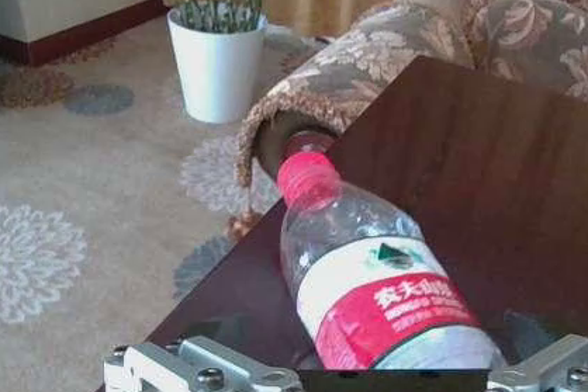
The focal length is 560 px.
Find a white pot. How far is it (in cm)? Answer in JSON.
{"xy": [215, 63], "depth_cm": 184.5}
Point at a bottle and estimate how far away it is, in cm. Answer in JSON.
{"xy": [379, 305], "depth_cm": 21.2}
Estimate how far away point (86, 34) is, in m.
2.341
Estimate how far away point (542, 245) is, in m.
0.356
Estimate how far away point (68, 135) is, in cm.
182.6
